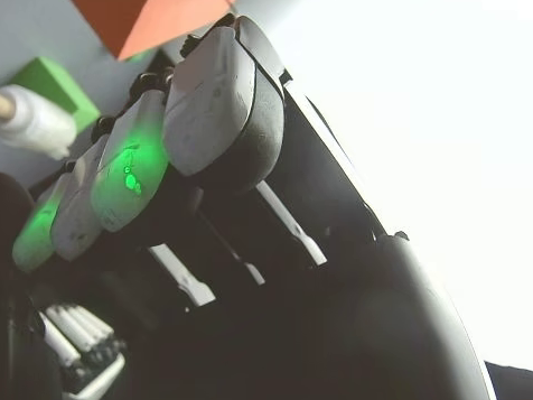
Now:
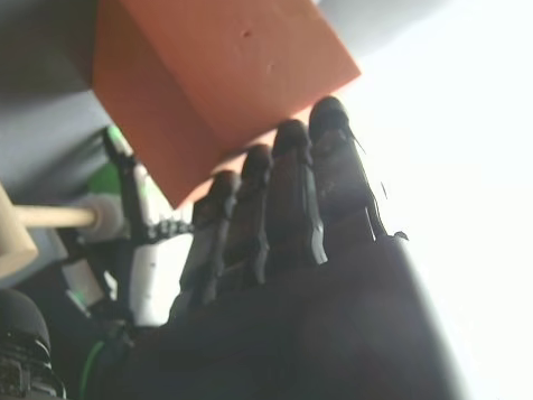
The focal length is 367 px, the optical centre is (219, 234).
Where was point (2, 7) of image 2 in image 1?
out of view
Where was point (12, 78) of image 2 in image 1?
out of view
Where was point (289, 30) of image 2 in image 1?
out of view
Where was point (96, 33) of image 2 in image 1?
out of view
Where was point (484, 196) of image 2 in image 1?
[402, 130]
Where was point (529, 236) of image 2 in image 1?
[442, 165]
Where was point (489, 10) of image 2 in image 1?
out of view
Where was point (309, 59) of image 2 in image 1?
out of view
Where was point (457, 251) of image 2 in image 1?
[381, 188]
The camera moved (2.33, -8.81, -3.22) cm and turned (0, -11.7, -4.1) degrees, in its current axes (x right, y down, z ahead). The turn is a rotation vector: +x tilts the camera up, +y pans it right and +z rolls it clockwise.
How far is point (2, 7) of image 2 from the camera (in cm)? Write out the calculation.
Match in image 1: out of view, so can't triangulate
Depth by eye ≈ 14.8 cm
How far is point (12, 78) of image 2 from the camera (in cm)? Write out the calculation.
Match in image 1: out of view, so can't triangulate
Depth by eye ≈ 19.1 cm
